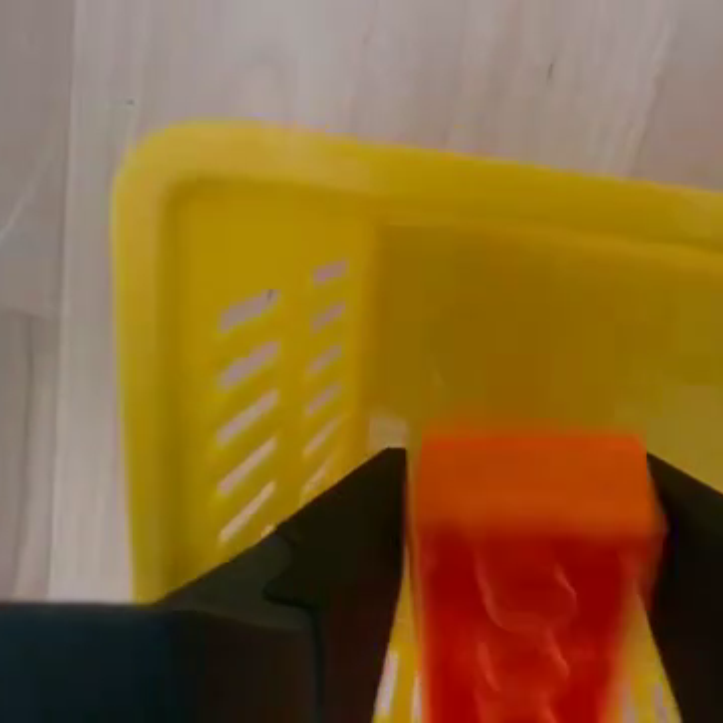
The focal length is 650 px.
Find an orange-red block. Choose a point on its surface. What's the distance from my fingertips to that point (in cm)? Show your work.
Where the fingertips would meet: pixel (520, 481), depth ≈ 11.0 cm
Orange-red block: pixel (531, 529), depth ≈ 8.2 cm
Forward = object depth - fingertip depth = 8.2 - 11.0 = -2.8 cm
Right of the fingertips ≈ -0.1 cm
Down from the fingertips ≈ 0.1 cm
Straight-line distance = sqrt(forward^2 + right^2 + down^2) = sqrt((-2.8)^2 + (-0.1)^2 + 0.1^2) = 2.8 cm
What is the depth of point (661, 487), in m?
0.090
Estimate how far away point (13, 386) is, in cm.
12.5
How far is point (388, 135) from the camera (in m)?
0.109
